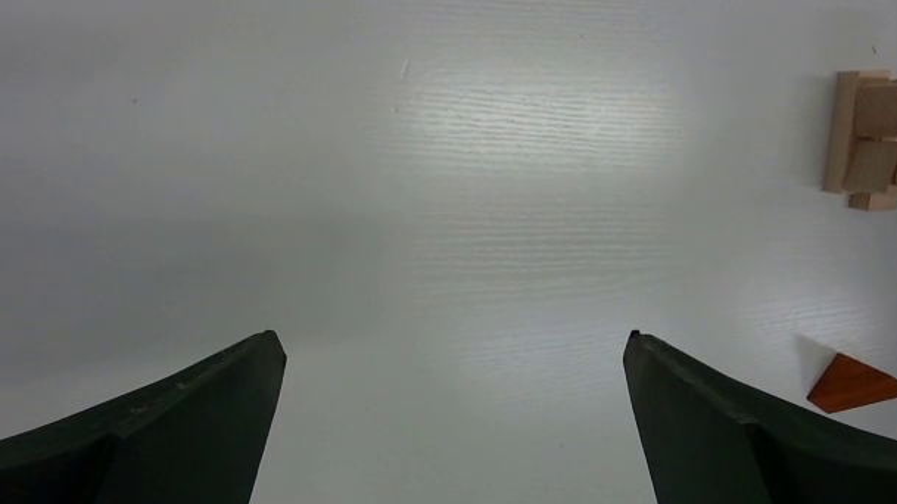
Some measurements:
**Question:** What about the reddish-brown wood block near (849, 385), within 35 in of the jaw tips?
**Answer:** yes

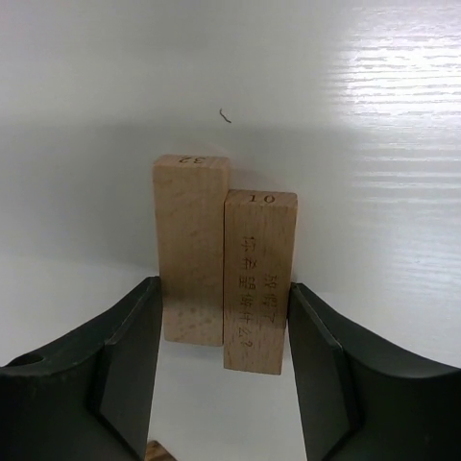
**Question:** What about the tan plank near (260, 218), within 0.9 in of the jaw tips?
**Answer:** no

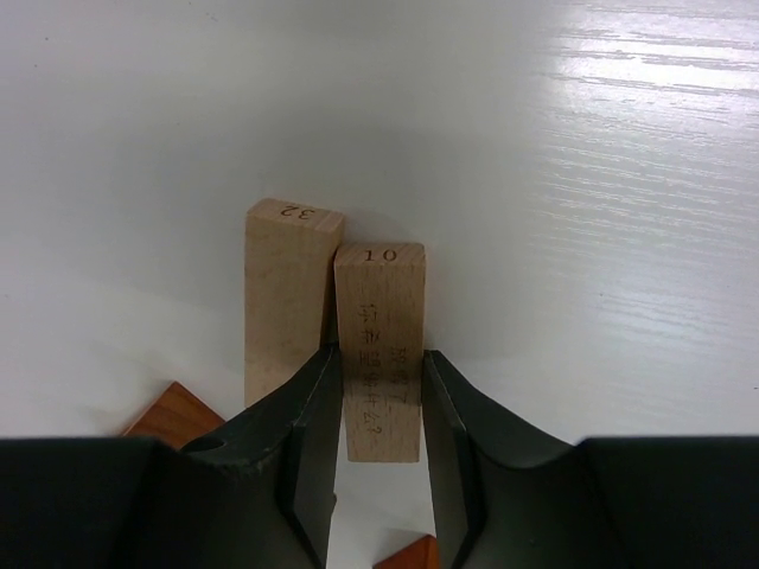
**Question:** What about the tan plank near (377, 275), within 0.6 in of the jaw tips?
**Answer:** no

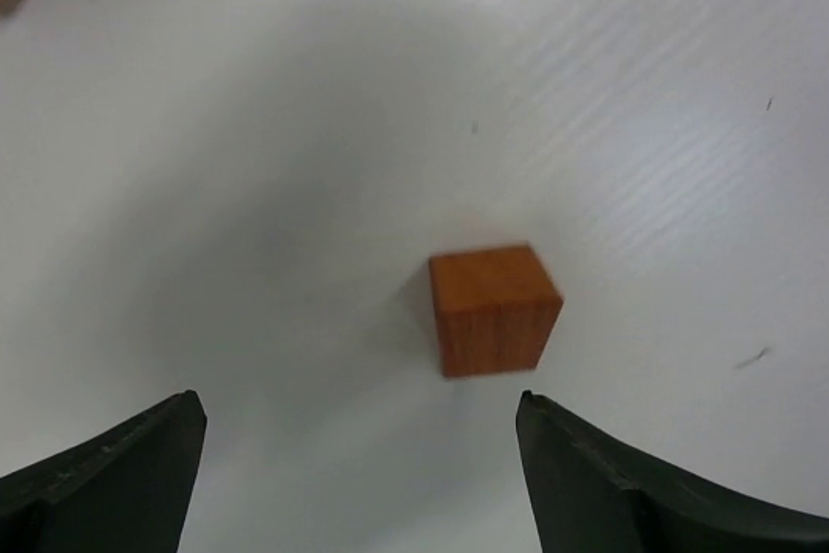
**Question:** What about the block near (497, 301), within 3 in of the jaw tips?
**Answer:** yes

